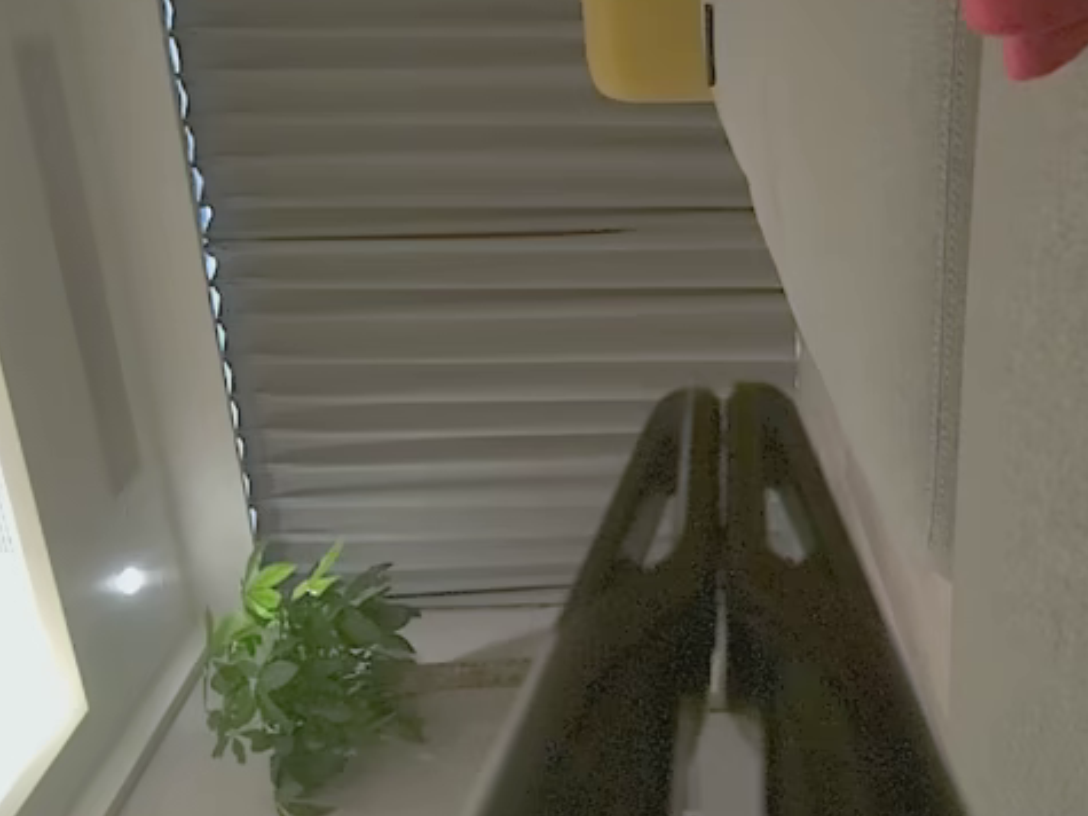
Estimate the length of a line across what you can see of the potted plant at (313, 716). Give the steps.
True span ≈ 76.2 cm
Edge pixels: (304, 566), (319, 813)
Span in pixels = √((319 - 304)² + (813 - 566)²) = 247 px
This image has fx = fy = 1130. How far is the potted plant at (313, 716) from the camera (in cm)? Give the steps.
Depth = focal length × true span / span in pixels = 1130 × 76.2 / 247 = 348.6 cm
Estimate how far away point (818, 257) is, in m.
0.877
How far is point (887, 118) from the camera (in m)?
0.673
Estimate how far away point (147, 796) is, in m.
3.511
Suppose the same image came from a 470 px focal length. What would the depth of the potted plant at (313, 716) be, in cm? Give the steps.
Depth = focal length × true span / span in pixels = 470 × 76.2 / 247 = 145.0 cm
